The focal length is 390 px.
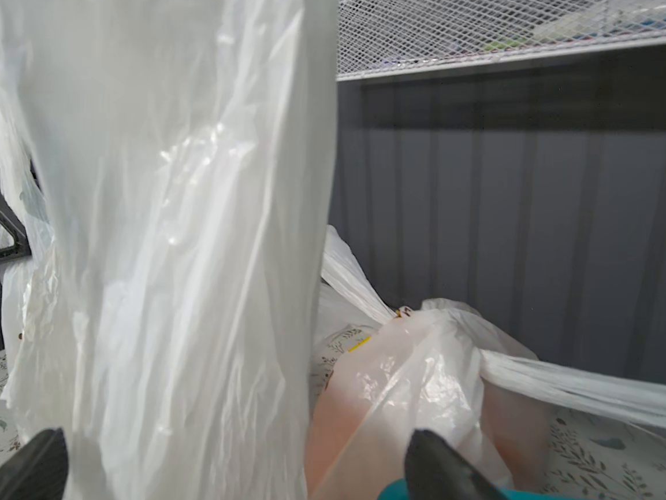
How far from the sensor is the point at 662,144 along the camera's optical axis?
1.387 ft

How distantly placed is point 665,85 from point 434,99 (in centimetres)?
21.0

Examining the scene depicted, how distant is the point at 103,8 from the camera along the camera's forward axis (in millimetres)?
55

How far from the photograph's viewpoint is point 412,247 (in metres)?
0.65

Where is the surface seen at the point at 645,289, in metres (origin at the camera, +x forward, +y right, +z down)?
(0.471, 0.298, 0.034)

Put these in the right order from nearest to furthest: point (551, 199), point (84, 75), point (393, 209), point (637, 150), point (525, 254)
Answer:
point (84, 75) < point (637, 150) < point (551, 199) < point (525, 254) < point (393, 209)

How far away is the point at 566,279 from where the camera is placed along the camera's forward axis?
51.7 centimetres

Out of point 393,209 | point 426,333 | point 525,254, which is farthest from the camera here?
point 393,209

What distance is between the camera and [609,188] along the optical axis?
1.509 ft

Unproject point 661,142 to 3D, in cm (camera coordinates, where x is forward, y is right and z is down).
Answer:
(42.2, 28.3, -9.1)

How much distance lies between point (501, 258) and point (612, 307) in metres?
0.11

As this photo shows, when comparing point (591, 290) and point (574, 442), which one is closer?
point (574, 442)

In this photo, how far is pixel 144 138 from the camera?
0.210 feet

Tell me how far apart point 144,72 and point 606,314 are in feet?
1.81

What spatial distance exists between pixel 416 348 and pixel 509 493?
0.316 feet

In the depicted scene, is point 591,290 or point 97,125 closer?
point 97,125

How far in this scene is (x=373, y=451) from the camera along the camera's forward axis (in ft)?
1.01

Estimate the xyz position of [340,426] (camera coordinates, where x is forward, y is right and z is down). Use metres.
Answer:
(0.329, 0.002, 0.132)

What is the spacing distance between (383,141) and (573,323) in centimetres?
31.6

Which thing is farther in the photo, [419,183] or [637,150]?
[419,183]

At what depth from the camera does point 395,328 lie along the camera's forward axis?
13.84 inches

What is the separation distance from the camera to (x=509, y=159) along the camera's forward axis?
20.13 inches

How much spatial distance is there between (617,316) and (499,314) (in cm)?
11.8
